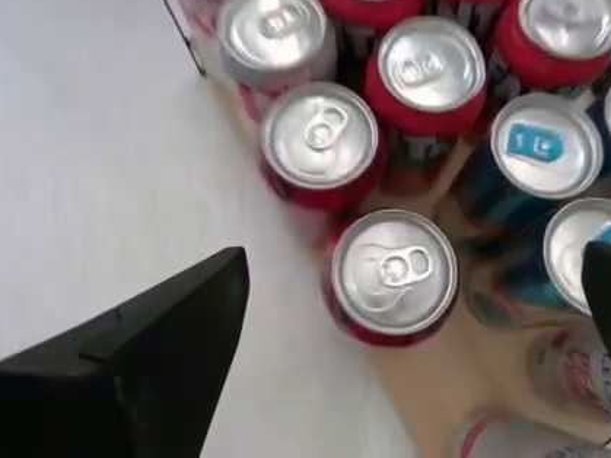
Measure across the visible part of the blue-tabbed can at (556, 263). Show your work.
Physical size ≈ 4.5 cm
Edge pixels: (533, 226), (589, 315)
Size in pixels = sqrt((589 - 533)^2 + (315 - 226)^2) = 105 px
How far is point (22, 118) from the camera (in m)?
0.40
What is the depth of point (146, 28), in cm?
43.5
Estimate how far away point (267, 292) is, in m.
0.37
